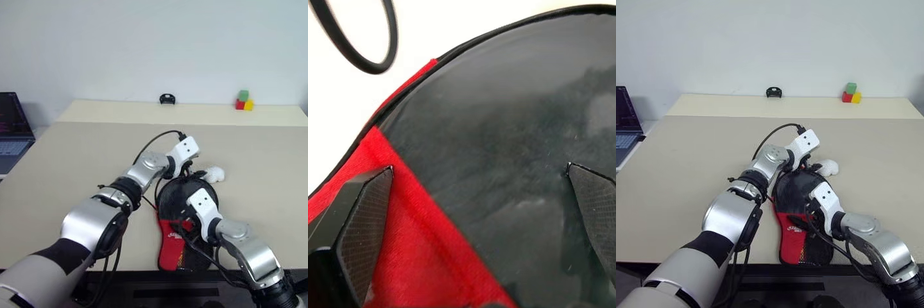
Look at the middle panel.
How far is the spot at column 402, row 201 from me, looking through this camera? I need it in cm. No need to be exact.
10cm

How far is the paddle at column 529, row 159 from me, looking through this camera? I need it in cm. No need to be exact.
11cm

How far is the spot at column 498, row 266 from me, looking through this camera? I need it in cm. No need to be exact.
9cm

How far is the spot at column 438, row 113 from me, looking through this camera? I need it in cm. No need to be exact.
12cm

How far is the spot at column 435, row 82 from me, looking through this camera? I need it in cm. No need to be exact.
12cm

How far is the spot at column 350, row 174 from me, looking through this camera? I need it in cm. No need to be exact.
11cm

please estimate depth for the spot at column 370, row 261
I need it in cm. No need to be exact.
8cm

